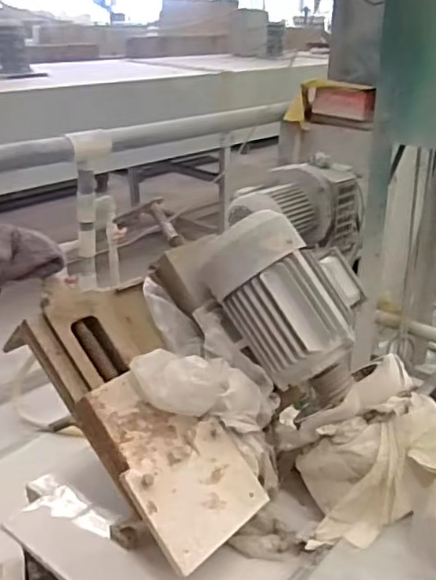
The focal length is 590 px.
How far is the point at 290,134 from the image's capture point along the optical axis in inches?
102.60

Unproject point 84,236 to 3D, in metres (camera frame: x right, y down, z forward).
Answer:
(-0.469, -0.187, 2.156)

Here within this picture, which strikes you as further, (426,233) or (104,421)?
(426,233)

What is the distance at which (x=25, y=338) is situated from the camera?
786mm

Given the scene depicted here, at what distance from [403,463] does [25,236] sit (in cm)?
57.9

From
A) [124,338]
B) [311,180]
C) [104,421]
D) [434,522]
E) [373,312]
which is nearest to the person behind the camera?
[434,522]

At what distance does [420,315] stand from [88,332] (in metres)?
1.267

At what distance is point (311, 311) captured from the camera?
0.810 metres

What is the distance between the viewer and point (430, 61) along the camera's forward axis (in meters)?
1.107

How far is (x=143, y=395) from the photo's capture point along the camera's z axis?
0.774m

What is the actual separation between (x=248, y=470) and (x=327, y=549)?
0.145 meters

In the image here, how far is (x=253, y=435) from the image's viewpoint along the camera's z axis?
820 millimetres

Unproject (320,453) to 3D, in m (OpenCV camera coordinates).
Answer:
(0.139, 0.223, 0.785)

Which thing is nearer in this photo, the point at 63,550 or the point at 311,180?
the point at 63,550

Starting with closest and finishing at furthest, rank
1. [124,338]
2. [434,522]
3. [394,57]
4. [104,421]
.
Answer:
[434,522]
[104,421]
[124,338]
[394,57]

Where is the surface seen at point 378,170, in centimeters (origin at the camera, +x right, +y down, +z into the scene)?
(34.8, -25.8, 126.9)

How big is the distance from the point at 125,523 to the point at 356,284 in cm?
48.3

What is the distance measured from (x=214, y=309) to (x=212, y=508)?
283mm

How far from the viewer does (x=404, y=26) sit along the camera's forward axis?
3.803ft

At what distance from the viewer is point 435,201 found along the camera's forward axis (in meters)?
1.608

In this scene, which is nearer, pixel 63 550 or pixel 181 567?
pixel 181 567

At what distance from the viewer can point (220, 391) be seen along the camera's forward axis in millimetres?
811

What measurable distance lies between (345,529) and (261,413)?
0.635 feet
